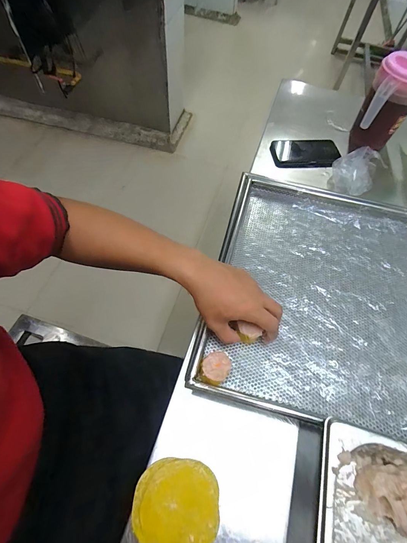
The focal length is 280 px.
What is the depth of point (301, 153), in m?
0.663
